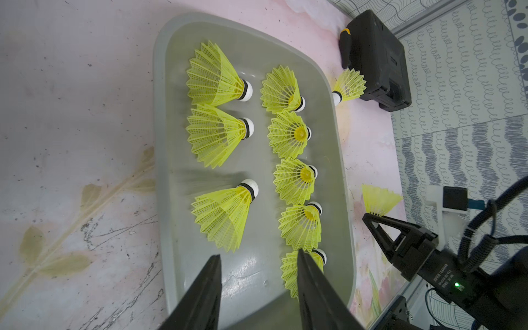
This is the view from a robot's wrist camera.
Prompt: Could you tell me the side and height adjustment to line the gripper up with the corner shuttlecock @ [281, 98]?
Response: 3.2 cm right, 4.1 cm up

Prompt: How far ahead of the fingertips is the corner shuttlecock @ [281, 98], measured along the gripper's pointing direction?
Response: 22.5 cm

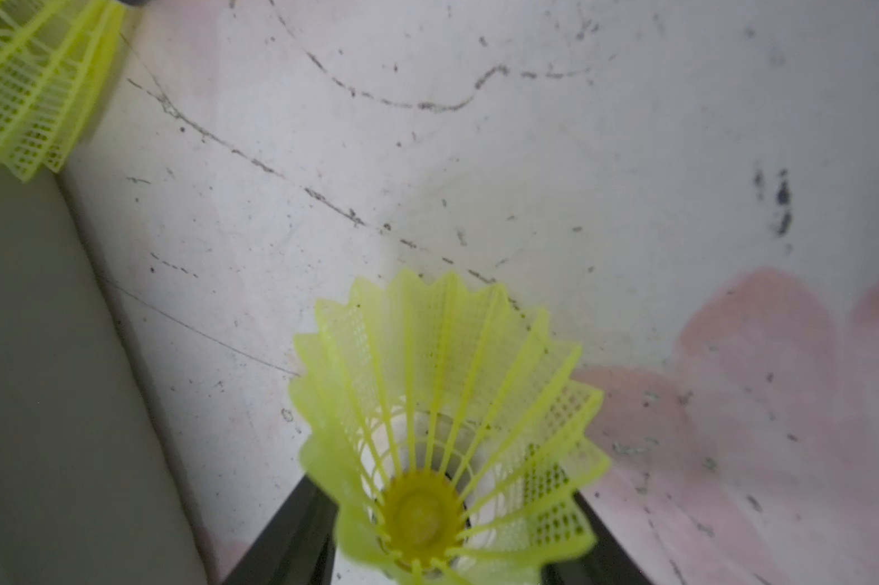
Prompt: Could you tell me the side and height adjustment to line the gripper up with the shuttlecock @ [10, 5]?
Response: 9.8 cm left, 9.9 cm up

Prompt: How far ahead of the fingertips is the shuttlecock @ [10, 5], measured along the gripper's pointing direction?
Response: 3.9 cm

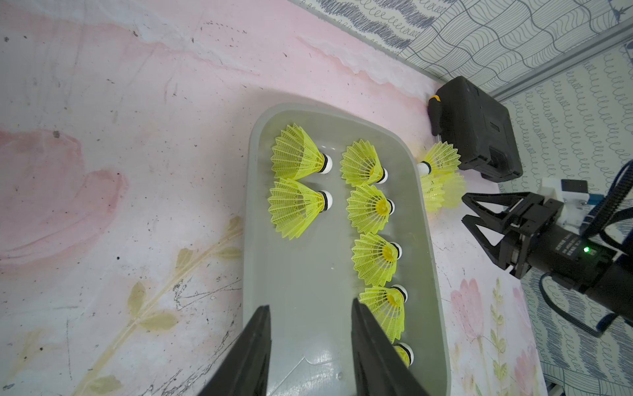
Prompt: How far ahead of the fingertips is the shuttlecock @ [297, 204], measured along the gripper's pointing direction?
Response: 14.9 cm

